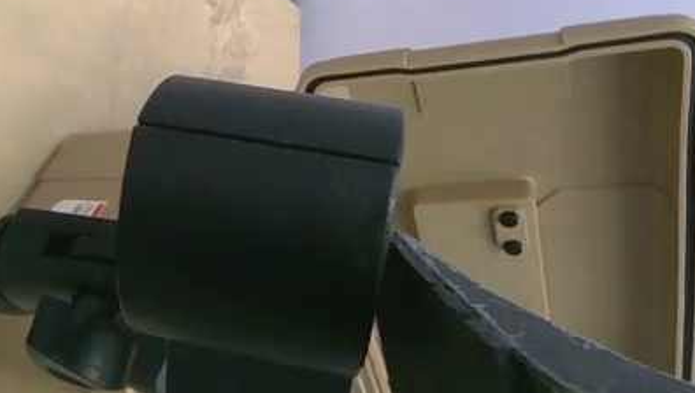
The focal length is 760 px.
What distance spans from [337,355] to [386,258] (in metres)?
0.02

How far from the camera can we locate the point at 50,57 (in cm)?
51.1

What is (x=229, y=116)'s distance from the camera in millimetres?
122

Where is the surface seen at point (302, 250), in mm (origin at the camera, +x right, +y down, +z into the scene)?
(-7, 8, 120)

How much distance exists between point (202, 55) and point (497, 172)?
0.32 m

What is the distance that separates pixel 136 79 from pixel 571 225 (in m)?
0.35

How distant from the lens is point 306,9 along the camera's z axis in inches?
38.56

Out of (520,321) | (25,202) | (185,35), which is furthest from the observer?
(185,35)

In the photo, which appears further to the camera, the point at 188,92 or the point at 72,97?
the point at 72,97

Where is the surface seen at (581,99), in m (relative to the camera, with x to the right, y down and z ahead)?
(0.141, -0.061, 0.491)

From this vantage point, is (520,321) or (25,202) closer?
(520,321)

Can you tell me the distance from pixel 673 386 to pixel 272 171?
6.0 centimetres

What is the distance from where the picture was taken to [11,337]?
0.38 meters

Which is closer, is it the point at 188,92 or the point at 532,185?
the point at 188,92

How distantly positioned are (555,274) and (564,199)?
0.08 m

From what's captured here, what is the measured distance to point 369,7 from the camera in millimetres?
960

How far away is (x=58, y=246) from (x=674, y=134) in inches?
15.87

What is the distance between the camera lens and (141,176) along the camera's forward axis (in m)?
0.12

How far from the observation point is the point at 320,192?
4.69 inches

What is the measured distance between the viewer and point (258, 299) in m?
0.12

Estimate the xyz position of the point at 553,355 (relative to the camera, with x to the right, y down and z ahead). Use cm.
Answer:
(2.2, 1.8, 9.2)

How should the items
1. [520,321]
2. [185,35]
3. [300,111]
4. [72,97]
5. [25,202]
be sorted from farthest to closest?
1. [185,35]
2. [72,97]
3. [25,202]
4. [300,111]
5. [520,321]

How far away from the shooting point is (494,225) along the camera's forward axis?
56.6 centimetres
